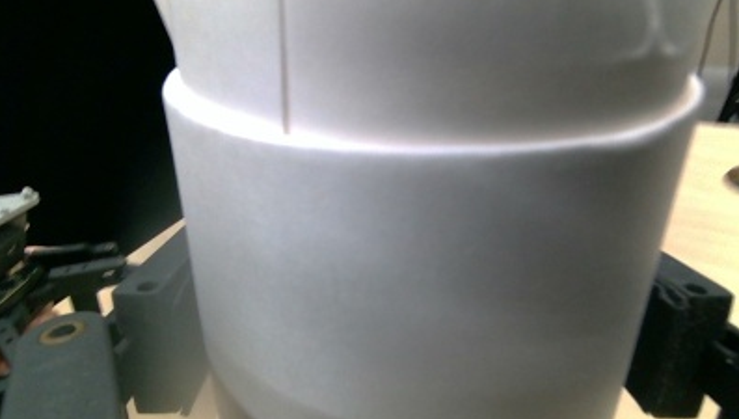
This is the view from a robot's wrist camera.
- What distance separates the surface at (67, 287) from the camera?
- 27.8 centimeters.
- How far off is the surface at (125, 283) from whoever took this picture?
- 6.8 centimeters.
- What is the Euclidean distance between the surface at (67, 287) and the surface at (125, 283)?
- 27.4 centimeters.
